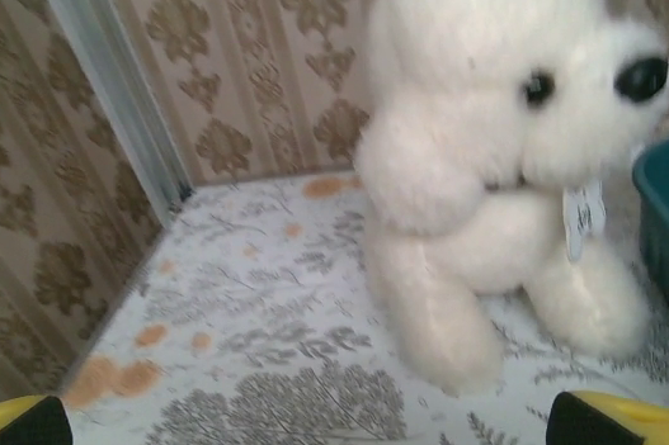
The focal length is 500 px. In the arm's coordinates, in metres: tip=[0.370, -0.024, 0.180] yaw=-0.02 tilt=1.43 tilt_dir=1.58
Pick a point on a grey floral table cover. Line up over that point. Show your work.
Grey floral table cover: pixel (268, 425)
Where the gripper would land: below the image
Gap right in the image: about -0.058 m
Gap up in the image: about 0.118 m
Image right, in the arm's axes = (cos(yaw), sin(yaw)) = (cos(-0.02), sin(-0.02)) = (1.000, -0.020)
Image up, in the arm's axes = (-sin(yaw), cos(yaw)) = (0.020, 1.000)
Move = gap right * image right + gap up * image up = -0.058 * (1.000, -0.020) + 0.118 * (0.020, 1.000) = (-0.056, 0.119) m
Goal = tip + move = (0.370, -0.024) + (-0.056, 0.119) = (0.314, 0.095) m
Distance to move = sqrt((-0.056)^2 + 0.119^2) = 0.132 m
Lined up before moving (within 0.02 m)? 0.132 >= 0.02, so no
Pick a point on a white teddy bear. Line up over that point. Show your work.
White teddy bear: pixel (484, 187)
Where the gripper would land: below the image
Gap right in the image: about 0.071 m
Gap up in the image: about 0.127 m
Image right, in the arm's axes = (cos(yaw), sin(yaw)) = (cos(-0.02), sin(-0.02)) = (1.000, -0.020)
Image up, in the arm's axes = (-sin(yaw), cos(yaw)) = (0.020, 1.000)
Move = gap right * image right + gap up * image up = 0.071 * (1.000, -0.020) + 0.127 * (0.020, 1.000) = (0.074, 0.126) m
Goal = tip + move = (0.370, -0.024) + (0.074, 0.126) = (0.444, 0.102) m
Distance to move = sqrt(0.074^2 + 0.126^2) = 0.146 m
Lined up before moving (within 0.02 m)? 0.146 >= 0.02, so no
